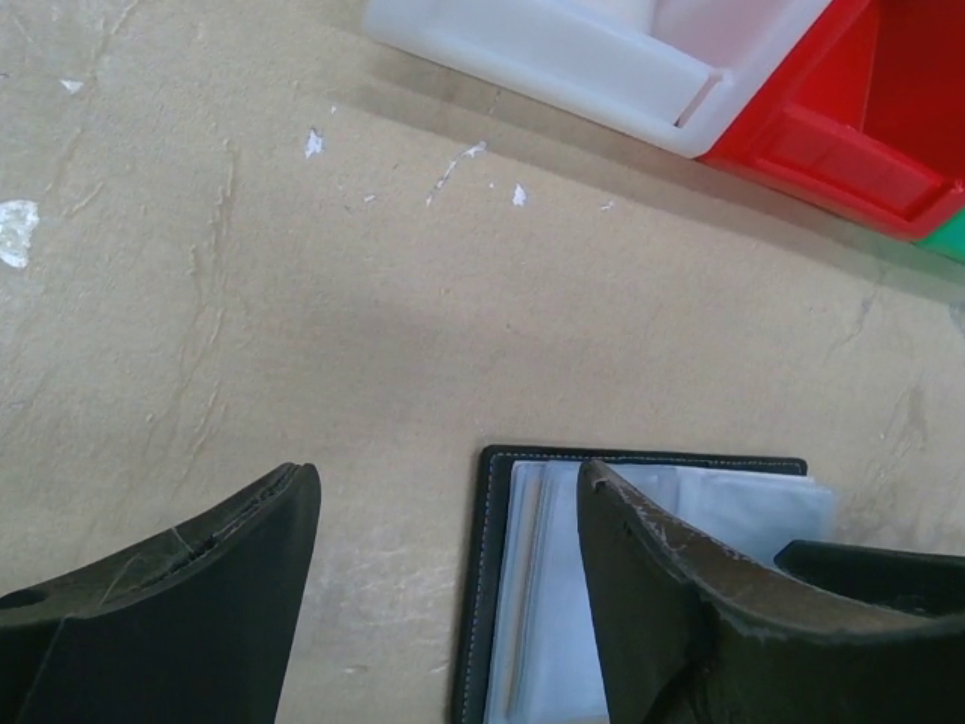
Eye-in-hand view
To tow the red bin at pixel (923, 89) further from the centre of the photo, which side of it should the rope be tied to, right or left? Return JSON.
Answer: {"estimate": "right"}
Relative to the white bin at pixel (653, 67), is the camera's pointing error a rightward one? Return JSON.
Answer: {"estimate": "no"}
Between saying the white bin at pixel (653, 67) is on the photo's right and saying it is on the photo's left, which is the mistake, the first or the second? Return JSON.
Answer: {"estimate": "the second"}
